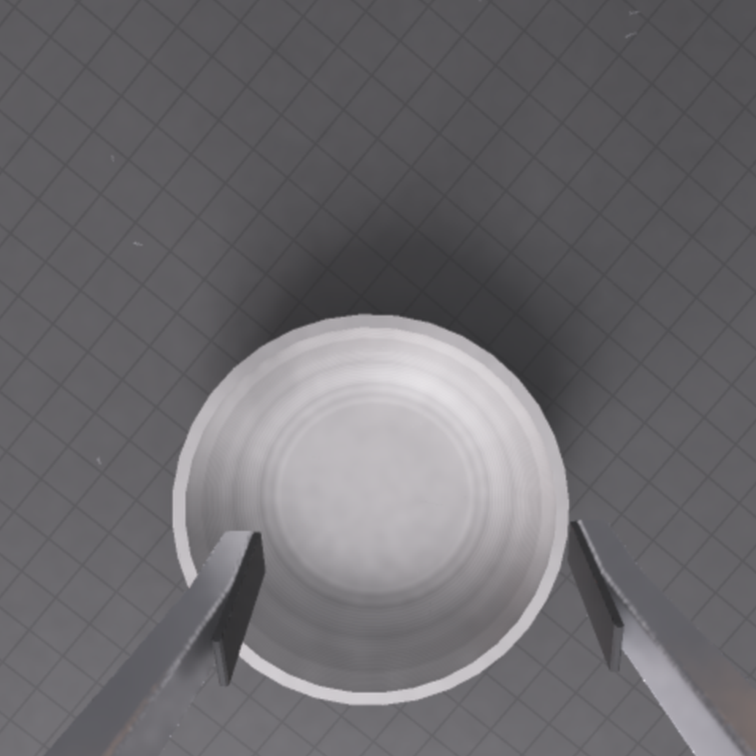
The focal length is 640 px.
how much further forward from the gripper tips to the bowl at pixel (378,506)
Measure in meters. 0.026
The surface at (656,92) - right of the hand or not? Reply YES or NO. YES.
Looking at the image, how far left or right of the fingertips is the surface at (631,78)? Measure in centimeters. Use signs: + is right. 5.8
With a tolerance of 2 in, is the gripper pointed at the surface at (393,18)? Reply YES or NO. NO.
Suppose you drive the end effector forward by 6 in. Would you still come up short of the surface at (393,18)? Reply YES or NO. NO.
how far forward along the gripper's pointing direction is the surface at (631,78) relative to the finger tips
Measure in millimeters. 61
